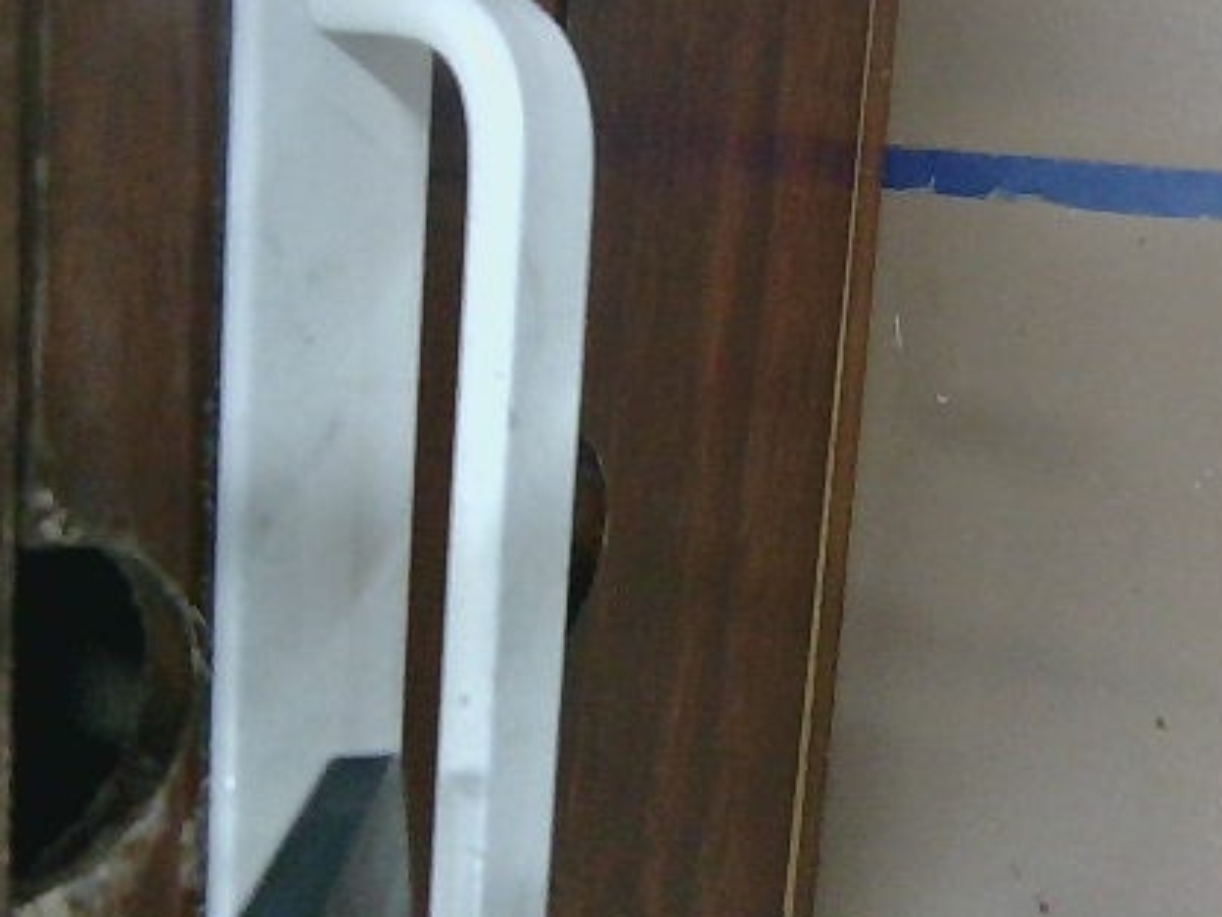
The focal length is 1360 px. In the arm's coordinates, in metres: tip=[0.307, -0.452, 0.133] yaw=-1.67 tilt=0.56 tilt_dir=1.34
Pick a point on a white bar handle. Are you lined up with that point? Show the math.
White bar handle: at (512, 392)
Going straight down, the gripper lands at: (1125, 551)
Gap right in the picture: about -0.018 m
Gap up in the picture: about 0.048 m
Picture right, in the arm's axes = (cos(yaw), sin(yaw)) = (cos(-1.67), sin(-1.67)) = (-0.099, -0.995)
Picture up, in the arm's axes = (-sin(yaw), cos(yaw)) = (0.995, -0.099)
Move = gap right * picture right + gap up * picture up = -0.018 * (-0.099, -0.995) + 0.048 * (0.995, -0.099) = (0.050, 0.013) m
Target = tip + move = (0.307, -0.452) + (0.050, 0.013) = (0.357, -0.439) m
Length of the move = sqrt(0.050^2 + 0.013^2) = 0.052 m
Lined up (within 0.02 m)? 0.052 >= 0.02, so no
